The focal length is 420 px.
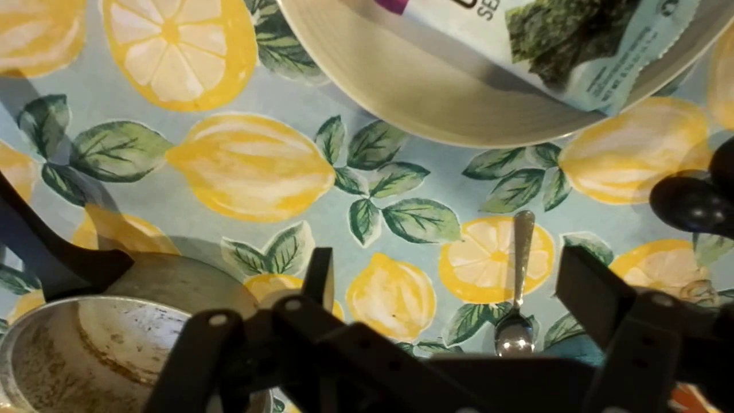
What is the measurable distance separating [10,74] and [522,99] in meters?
0.259

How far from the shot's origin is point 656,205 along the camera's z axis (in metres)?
0.254

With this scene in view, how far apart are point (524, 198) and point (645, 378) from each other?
188mm

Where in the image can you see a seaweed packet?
[556,52]

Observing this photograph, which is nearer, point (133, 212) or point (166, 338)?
point (133, 212)

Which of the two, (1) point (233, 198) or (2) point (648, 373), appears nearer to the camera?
(2) point (648, 373)

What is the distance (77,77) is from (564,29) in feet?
0.761

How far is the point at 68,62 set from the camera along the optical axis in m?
0.213

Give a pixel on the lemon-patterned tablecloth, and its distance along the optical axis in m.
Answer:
[252, 166], 0.243 m

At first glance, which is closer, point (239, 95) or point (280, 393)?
point (239, 95)

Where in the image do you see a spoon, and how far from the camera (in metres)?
(520, 267), 0.285 metres

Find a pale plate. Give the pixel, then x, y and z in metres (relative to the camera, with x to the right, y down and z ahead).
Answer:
[458,114], at (0.044, -0.047, 0.208)

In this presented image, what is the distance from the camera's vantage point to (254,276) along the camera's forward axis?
28.5 cm

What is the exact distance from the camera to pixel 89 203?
0.254 m

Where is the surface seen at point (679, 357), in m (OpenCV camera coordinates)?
(0.071, 0.034, 0.097)

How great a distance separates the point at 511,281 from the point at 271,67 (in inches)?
8.14

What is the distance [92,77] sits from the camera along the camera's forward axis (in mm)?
217

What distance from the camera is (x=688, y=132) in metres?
0.239

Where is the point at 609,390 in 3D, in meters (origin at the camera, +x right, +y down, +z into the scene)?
(0.042, 0.032, 0.075)

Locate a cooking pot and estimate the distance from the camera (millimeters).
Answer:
(102,344), 316 millimeters

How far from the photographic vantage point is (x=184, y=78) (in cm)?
21.8

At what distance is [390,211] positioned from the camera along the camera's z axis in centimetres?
26.1
